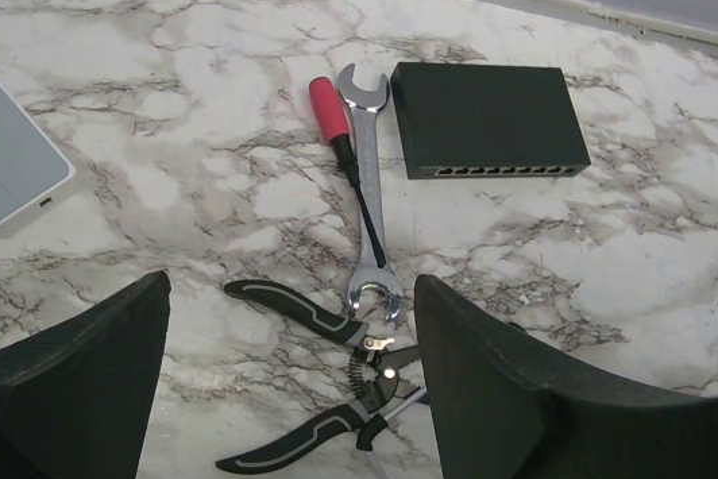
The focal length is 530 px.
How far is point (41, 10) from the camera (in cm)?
43.2
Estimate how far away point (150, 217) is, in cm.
38.3
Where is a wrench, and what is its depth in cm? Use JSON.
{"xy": [366, 104], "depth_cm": 44.9}
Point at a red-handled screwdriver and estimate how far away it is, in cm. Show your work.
Pixel: (327, 101)
Endpoints: (318, 77), (381, 265)
Size in pixels = √((381 - 318)² + (265 - 77)²) = 198 px
True size ≈ 16.5 cm
Distance from the camera = focal length · true size / size in pixels = 530 · 16.5 / 198 = 44.2 cm
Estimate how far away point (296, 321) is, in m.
0.373
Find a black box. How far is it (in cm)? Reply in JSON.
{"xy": [470, 119], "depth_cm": 44.0}
